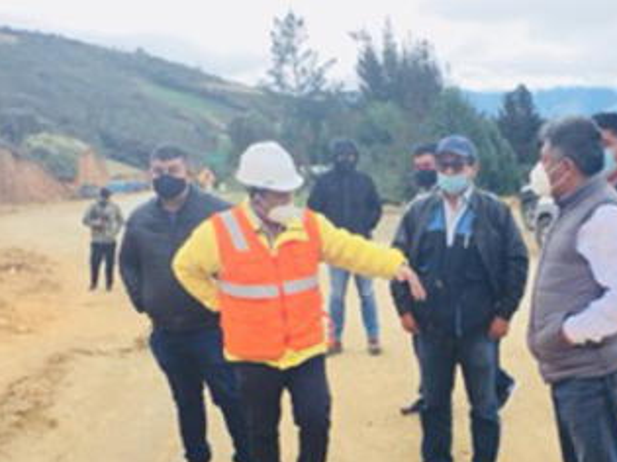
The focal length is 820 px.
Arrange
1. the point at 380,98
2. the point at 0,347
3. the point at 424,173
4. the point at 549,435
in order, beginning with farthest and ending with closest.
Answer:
the point at 380,98 > the point at 0,347 > the point at 424,173 > the point at 549,435

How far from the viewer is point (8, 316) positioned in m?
10.8

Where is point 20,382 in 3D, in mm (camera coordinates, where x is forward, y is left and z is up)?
(7292, 2392, -1280)

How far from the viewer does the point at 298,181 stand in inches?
156

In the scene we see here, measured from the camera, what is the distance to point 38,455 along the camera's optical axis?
5.52 meters

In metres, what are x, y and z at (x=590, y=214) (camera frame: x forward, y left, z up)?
(2.92, -1.03, 0.06)

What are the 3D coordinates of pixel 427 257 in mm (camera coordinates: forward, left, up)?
(4219, -619, -136)

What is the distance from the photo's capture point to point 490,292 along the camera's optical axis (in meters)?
4.11

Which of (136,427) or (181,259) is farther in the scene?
(136,427)

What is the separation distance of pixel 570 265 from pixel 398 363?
4394mm

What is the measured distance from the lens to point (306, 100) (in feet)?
134

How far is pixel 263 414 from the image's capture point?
4042 mm

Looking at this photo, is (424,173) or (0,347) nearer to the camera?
(424,173)

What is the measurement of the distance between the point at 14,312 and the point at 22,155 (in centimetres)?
3298

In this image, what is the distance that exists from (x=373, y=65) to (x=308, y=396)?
31243mm

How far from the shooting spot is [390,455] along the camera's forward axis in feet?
16.6

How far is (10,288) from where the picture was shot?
1375cm

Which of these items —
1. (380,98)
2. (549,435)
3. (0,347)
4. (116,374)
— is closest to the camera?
(549,435)

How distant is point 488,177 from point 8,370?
774 inches

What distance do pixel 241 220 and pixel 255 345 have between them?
1.95 feet

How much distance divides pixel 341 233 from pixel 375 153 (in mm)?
23995

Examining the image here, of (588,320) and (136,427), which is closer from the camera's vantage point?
(588,320)

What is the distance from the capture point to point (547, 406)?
575 cm
